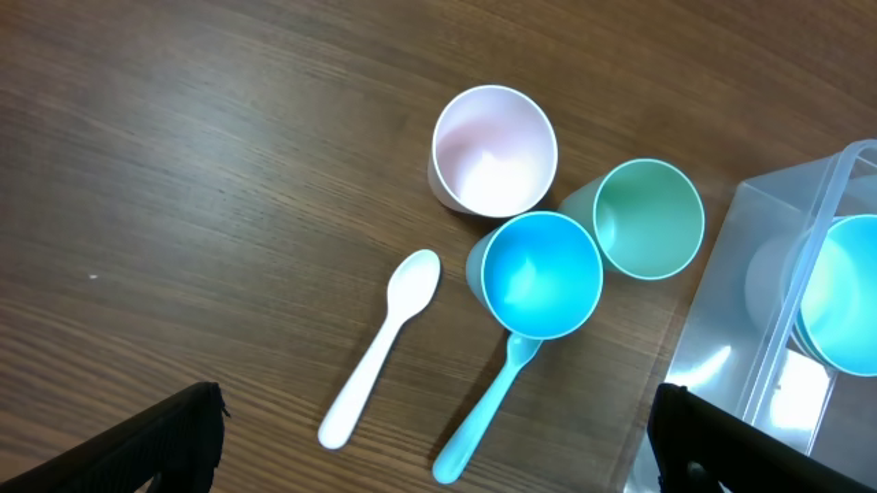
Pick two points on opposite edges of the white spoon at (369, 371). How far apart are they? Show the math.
True size ~ 15.8 cm
Edges: (331, 448), (429, 251)
Apparent size = sqrt((429 - 331)**2 + (448 - 251)**2) = 220 px
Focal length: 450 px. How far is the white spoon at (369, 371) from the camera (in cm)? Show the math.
Depth = focal length * true size / apparent size = 450 * 15.8 / 220 = 32.3 cm
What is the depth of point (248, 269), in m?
0.32
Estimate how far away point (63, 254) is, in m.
0.30
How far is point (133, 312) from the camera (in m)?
0.30
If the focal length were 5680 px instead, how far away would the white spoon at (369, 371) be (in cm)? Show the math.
Depth = focal length * true size / apparent size = 5680 * 15.8 / 220 = 407.9 cm
